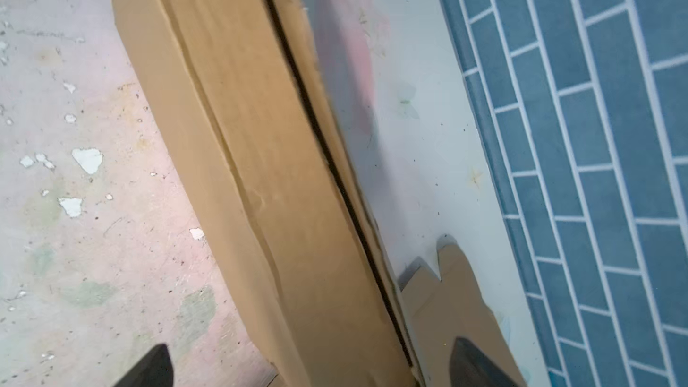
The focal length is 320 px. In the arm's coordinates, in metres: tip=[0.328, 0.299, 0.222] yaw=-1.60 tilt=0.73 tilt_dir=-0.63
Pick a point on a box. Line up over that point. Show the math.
Box: at (252, 124)
Where the gripper would land: (194, 262)
Gap right in the image ≈ -0.003 m
Gap up in the image ≈ 0.075 m
Image right, in the arm's axes = (cos(yaw), sin(yaw)) = (cos(-1.60), sin(-1.60)) = (-0.029, -1.000)
Image up, in the arm's axes = (-sin(yaw), cos(yaw)) = (1.000, -0.029)
Move = gap right × image right + gap up × image up = -0.003 × (-0.029, -1.000) + 0.075 × (1.000, -0.029) = (0.075, 0.001) m
New position = tip + move = (0.328, 0.299) + (0.075, 0.001) = (0.403, 0.300) m
Distance to move = √(0.075² + 0.001²) = 0.075 m
Lined up to begin with (within 0.02 m)? 0.075 ≥ 0.02, so no
